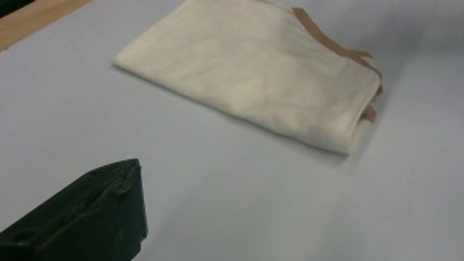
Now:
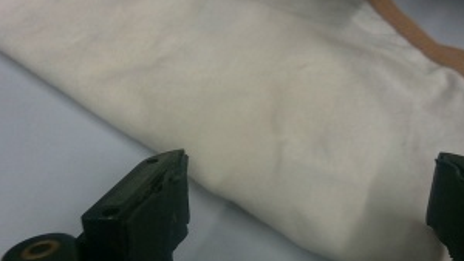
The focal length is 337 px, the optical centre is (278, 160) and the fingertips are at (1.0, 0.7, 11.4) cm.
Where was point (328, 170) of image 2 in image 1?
[289, 102]
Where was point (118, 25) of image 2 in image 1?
[186, 56]
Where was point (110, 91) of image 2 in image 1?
[187, 83]
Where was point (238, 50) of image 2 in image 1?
[244, 61]
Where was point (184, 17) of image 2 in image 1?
[217, 50]
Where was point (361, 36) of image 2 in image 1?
[304, 49]
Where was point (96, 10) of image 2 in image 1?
[174, 51]
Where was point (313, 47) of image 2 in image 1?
[280, 56]
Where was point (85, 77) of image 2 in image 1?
[175, 78]
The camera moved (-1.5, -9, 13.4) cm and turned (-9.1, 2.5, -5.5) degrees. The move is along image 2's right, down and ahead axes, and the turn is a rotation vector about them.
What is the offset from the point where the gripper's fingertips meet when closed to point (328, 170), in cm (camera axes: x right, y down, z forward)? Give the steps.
Same point in image 1: (289, 102)
Lens distortion: small
Corrected for the turn = (289, 102) rotated by (9.1, -2.5, 5.5) degrees = (283, 46)
Disparity in y = 46 − 170 = -124 px
Pixels from centre = 46 − 160 = -114 px
Depth = (focal length × move down − pixels from centre × move ahead) / disparity = (337 × (-9) − (-114) × 13.4) / (-124) = (-3033 − (-1527.6)) / (-124) = -1505.4 / (-124) = 12.1 cm
Right of the camera = (x − centre x) × depth / focal length = (328 − 278) × 12.1 / 337 = 1.8 cm
Down from the camera = (y − centre y) × depth / focal length = (170 − 160) × 12.1 / 337 = 0.4 cm
Offset = (right, down, depth) − fingertips = (1.8, 0.4, 12.1) − (1.0, 0.7, 11.4) = (0.8, -0.3, 0.7) cm
Would closing now pinch that exact spot? maybe
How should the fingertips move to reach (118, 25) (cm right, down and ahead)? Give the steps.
Same point in image 1: (186, 56)
Lens distortion: small
Corrected for the turn = (186, 56) rotated by (9.1, -2.5, 5.5) degrees = (177, -18)
Disparity in x = 177 − 118 = 59 px
Pixels from centre = 177 − 278 = -101 px
Depth = (focal length × move right − pixels from centre × move ahead) / disparity = (337 × (-1.5) − (-101) × 13.4) / 59 = (-505.5 − (-1353.4)) / 59 = 847.9 / 59 = 14.4 cm
Right of the camera = (x − centre x) × depth / focal length = (118 − 278) × 14.4 / 337 = -6.8 cm
Down from the camera = (y − centre y) × depth / focal length = (25 − 160) × 14.4 / 337 = -5.8 cm
Offset = (right, down, depth) − fingertips = (-6.8, -5.8, 14.4) − (1.0, 0.7, 11.4) = (-7.8, -6.5, 3.0) cm
Would closing now pinch that exact spot? no
